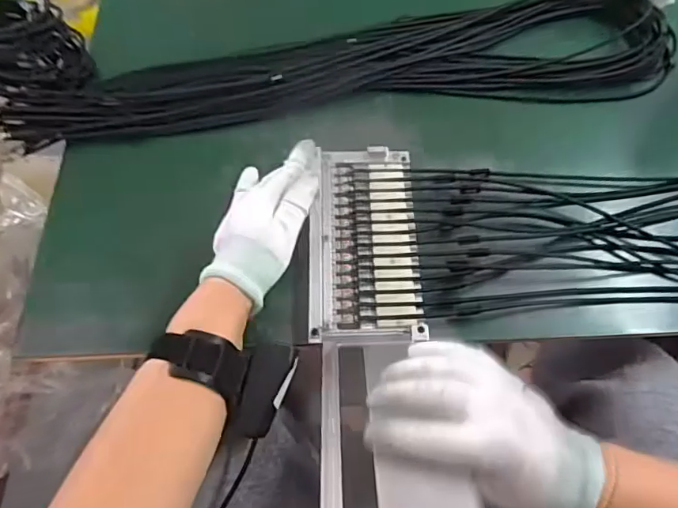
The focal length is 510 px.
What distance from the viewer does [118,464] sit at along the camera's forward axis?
30.9 centimetres

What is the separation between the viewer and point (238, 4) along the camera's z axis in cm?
64.3

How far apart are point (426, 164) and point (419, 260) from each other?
110mm

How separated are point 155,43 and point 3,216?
419 millimetres

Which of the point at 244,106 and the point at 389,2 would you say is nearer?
the point at 244,106

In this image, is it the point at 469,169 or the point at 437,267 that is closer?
the point at 437,267

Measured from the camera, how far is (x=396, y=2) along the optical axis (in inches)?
27.16

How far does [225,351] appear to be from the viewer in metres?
0.374

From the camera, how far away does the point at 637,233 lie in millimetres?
473

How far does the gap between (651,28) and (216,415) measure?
609mm

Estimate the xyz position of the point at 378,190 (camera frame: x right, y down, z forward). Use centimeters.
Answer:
(3.9, -6.2, 49.7)

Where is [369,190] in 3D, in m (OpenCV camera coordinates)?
(0.030, -0.061, 0.497)

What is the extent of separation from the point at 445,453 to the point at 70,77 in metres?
0.509

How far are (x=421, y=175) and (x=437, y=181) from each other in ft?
0.054

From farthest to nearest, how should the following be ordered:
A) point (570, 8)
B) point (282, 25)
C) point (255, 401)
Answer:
point (282, 25), point (570, 8), point (255, 401)

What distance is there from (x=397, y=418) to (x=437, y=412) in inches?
0.99

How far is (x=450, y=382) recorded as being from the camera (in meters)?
0.319

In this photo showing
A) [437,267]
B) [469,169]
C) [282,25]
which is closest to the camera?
[437,267]

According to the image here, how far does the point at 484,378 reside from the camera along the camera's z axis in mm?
319

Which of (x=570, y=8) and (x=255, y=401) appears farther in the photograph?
(x=570, y=8)

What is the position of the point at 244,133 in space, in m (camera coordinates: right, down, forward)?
(-0.097, -0.125, 0.543)

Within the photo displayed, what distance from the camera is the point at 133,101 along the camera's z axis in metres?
0.538

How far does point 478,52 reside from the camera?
0.599 metres
